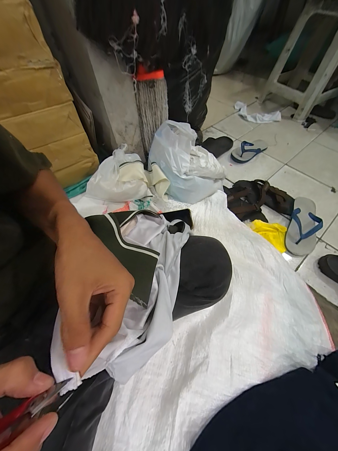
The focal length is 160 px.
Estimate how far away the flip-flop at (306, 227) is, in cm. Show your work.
Opposite edges: (311, 199), (296, 256)
Actual size ~ 22.2 cm
Size in pixels = sqrt((311 - 296)**2 + (256 - 199)**2) = 59 px
Depth = focal length * actual size / size in pixels = 160 * 22.2 / 59 = 60.2 cm
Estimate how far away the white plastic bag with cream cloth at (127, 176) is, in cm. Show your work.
Opposite edges: (87, 183), (170, 183)
Actual size ~ 30.4 cm
Size in pixels = 170 - 87 = 83 px
Depth = focal length * actual size / size in pixels = 160 * 30.4 / 83 = 58.6 cm
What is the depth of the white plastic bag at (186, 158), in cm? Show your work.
Opposite edges: (161, 125), (213, 193)
Actual size ~ 32.3 cm
Size in pixels = sqrt((213 - 161)**2 + (193 - 125)**2) = 86 px
Depth = focal length * actual size / size in pixels = 160 * 32.3 / 86 = 60.1 cm
